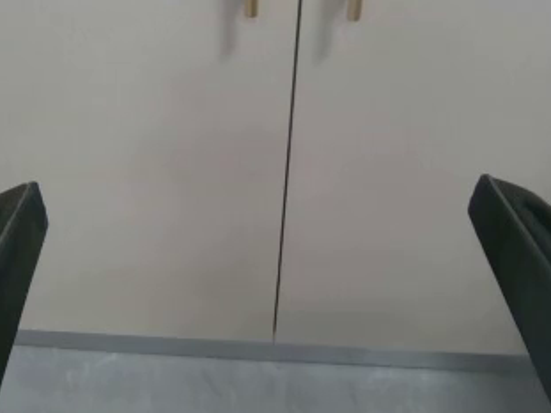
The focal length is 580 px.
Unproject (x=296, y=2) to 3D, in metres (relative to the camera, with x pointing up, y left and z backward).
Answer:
(0.155, -0.014, -0.448)

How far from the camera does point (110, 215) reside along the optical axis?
590mm

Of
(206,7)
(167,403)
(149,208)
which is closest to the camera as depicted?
(206,7)

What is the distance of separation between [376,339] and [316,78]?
0.386 meters

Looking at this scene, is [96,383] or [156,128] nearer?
[156,128]

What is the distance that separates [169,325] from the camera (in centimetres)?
72.0

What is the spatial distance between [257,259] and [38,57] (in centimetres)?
30.9

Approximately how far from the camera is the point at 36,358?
0.834 m

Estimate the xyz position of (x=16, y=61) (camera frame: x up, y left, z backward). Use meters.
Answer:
(0.123, 0.219, -0.470)

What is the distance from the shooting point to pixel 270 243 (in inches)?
24.59

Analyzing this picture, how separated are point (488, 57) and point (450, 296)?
307mm

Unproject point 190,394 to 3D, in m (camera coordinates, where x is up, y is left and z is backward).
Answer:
(-0.269, 0.124, -0.812)

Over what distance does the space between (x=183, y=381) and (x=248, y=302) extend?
0.219 m

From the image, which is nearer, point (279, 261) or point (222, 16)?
point (222, 16)

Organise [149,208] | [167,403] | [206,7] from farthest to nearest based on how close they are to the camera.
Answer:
1. [167,403]
2. [149,208]
3. [206,7]

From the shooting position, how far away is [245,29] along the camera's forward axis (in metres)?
0.461

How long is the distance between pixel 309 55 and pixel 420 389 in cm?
55.7

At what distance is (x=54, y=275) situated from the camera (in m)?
0.653

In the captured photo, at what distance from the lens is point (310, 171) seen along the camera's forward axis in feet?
1.835

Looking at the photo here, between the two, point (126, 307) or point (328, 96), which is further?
point (126, 307)

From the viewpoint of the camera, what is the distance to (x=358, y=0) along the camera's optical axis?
0.440 m

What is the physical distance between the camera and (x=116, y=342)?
837 mm

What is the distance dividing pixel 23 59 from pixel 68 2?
68mm
